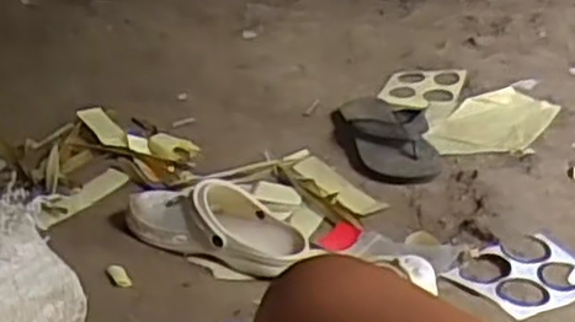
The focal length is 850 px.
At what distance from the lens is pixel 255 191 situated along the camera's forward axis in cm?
118.0

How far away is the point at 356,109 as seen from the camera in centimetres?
133.6

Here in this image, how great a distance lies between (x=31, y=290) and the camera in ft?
2.207

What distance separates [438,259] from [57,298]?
464mm

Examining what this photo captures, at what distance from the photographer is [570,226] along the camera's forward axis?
3.407 ft

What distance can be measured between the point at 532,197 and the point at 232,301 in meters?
0.428

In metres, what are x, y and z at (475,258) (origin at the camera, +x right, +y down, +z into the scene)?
(0.220, 0.115, 0.995)

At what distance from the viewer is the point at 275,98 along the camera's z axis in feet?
4.722

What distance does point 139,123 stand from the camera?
54.71 inches

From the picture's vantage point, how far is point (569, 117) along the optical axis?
4.345 feet

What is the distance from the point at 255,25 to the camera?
176.1 cm

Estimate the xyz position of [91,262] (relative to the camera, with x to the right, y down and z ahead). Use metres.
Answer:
(-0.228, 0.118, 0.975)

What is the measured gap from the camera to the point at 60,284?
70.6 centimetres

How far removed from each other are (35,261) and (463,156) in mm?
723

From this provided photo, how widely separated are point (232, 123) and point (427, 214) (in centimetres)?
39.8

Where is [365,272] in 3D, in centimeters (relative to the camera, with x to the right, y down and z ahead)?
(4.8, 6.9, 52.4)
